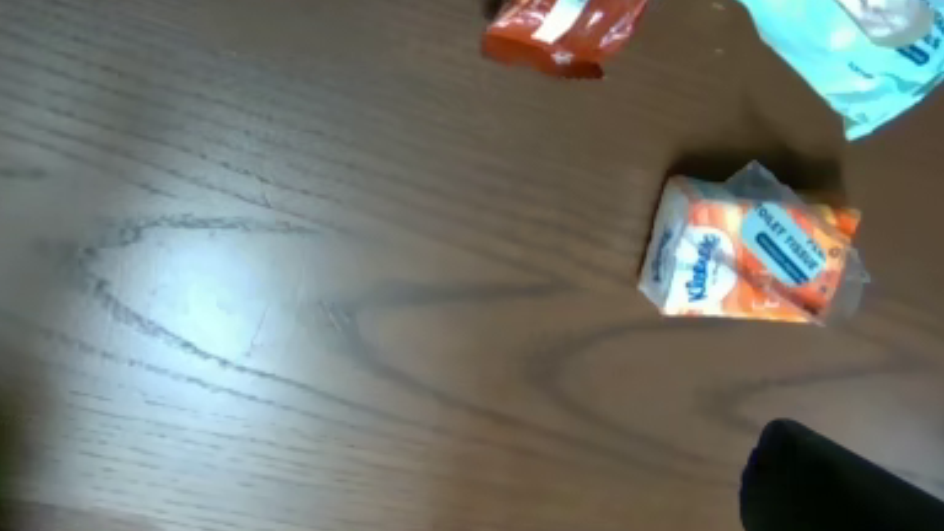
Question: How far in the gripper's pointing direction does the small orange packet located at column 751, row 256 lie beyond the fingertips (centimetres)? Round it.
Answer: About 20 centimetres.

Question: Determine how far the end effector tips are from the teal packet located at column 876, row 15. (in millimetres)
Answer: About 263 millimetres.

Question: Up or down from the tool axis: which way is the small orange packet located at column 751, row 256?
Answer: Down.

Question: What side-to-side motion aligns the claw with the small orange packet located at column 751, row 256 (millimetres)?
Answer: 155 millimetres to the right.

